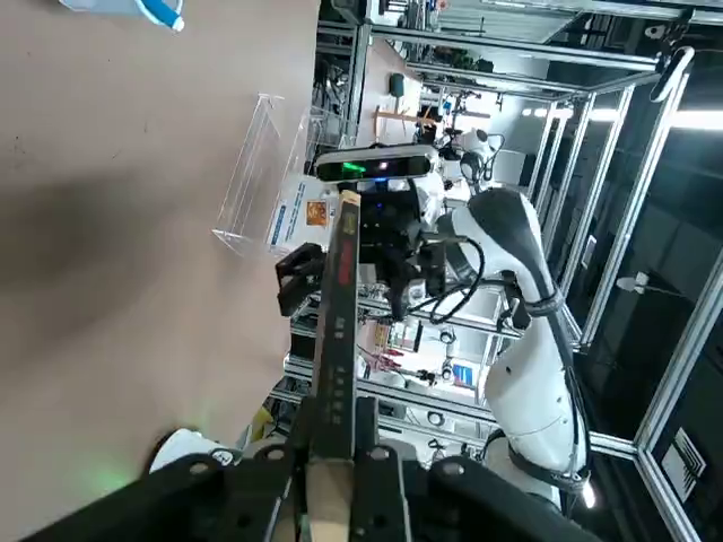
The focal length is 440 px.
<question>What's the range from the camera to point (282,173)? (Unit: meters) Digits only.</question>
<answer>1.134</answer>
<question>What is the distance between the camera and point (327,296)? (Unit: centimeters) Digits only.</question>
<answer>17.4</answer>
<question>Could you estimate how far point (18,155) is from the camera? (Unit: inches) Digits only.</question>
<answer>17.0</answer>
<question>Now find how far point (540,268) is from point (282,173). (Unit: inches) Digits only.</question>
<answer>30.6</answer>
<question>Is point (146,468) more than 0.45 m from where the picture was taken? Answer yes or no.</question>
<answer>yes</answer>
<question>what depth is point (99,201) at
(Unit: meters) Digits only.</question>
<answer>0.547</answer>
